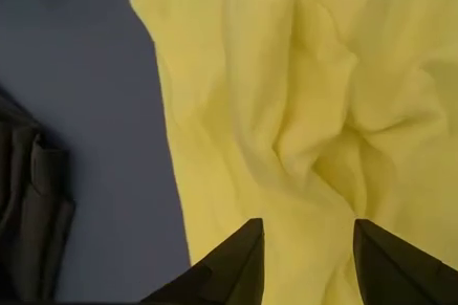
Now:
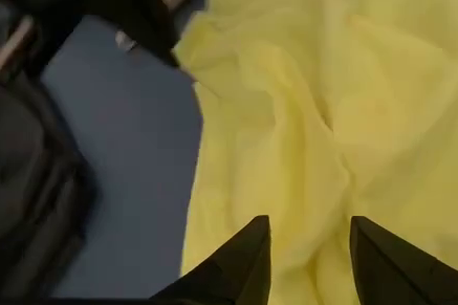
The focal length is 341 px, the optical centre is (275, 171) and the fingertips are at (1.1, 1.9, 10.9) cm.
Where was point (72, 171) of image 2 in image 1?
[35, 137]
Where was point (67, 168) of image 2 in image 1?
[30, 136]
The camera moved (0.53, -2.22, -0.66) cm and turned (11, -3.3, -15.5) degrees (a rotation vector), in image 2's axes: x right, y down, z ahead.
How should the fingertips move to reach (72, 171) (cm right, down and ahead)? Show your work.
In image 1: (35, 137)
Lens distortion: small
Without the rotation = (35, 137) rotated by (-11, 3.3, 15.5) degrees = (75, 145)
Parallax in y = 145 - 171 = -26 px
Pixels from centre = 145 - 171 = -26 px
Depth = (focal length * move down - pixels from centre * move ahead) / parallax = (341 * (-2.22) - (-26) * (-0.66)) / (-26) = (-757.02 - 17.16) / (-26) = -774.18 / (-26) = 29.8 cm
Right of the camera: about -17.9 cm
Down from the camera: about 0.0 cm
Offset = (right, down, depth) - fingertips = (-17.9, 0.0, 29.8) - (1.1, 1.9, 10.9) = (-19.0, -1.9, 18.9) cm
If I closed now, would that point be between the fingertips? no
